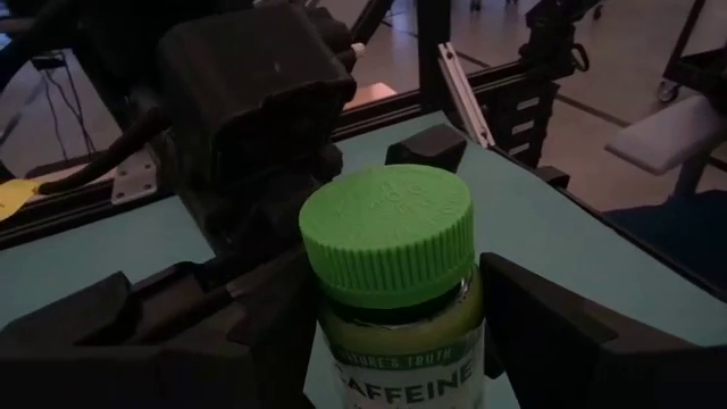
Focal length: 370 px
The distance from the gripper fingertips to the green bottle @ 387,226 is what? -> 35 millimetres
